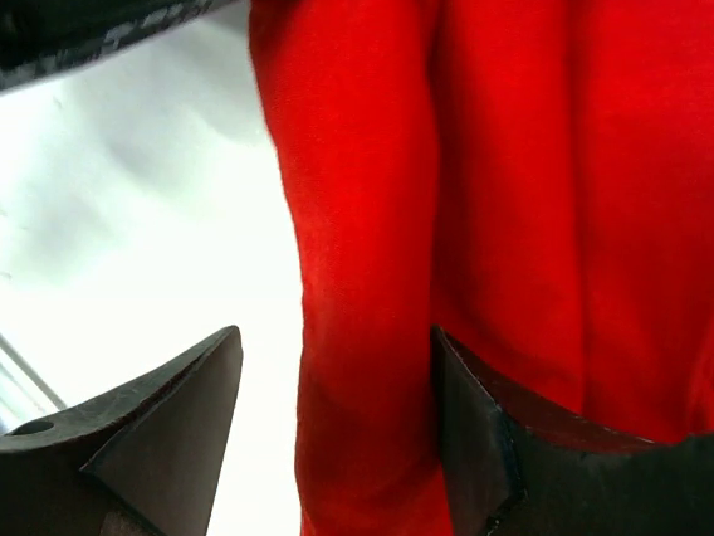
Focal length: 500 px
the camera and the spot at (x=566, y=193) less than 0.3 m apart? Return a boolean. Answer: true
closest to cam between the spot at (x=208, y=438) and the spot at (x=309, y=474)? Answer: the spot at (x=208, y=438)
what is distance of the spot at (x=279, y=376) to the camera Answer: around 0.210 m
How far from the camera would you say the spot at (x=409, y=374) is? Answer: around 0.127 m
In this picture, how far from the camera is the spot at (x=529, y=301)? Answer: around 0.133 m
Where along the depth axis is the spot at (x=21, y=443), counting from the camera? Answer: around 0.062 m
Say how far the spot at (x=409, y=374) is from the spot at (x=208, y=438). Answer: around 0.052 m
